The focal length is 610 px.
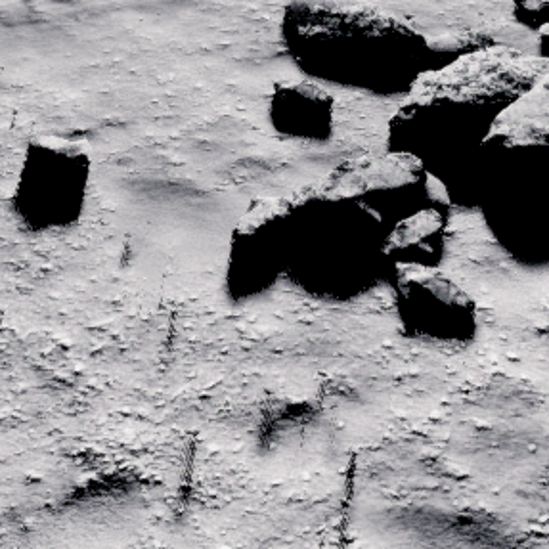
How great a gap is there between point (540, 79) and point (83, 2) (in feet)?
20.2

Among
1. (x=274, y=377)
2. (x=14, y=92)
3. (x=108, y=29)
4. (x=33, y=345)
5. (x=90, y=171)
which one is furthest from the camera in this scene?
(x=108, y=29)

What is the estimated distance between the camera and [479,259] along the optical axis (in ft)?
17.8

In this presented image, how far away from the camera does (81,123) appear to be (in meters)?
6.98

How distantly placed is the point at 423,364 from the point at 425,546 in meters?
1.41

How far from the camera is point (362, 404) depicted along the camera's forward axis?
173 inches

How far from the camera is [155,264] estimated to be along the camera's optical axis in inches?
215

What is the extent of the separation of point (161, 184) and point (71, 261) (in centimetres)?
122

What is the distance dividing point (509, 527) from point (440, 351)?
143cm

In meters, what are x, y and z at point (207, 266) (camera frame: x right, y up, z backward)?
(-0.57, 0.03, -5.43)

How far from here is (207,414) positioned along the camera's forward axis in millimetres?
4408

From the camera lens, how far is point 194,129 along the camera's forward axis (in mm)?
6832

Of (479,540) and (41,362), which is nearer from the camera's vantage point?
(479,540)

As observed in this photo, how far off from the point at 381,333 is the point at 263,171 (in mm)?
2300

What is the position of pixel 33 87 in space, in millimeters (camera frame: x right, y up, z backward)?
(-2804, 2138, -7648)

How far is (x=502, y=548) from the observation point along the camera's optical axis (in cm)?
361

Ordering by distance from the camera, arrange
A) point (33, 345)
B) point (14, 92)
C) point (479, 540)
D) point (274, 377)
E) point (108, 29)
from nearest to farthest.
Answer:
point (479, 540), point (274, 377), point (33, 345), point (14, 92), point (108, 29)

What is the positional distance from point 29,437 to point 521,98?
565 centimetres

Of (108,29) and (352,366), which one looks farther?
(108,29)

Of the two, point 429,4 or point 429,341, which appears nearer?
point 429,341

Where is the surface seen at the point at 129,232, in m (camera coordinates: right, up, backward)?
(-1.28, 0.34, -5.61)

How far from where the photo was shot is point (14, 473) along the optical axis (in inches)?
163

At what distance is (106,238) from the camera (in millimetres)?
5728
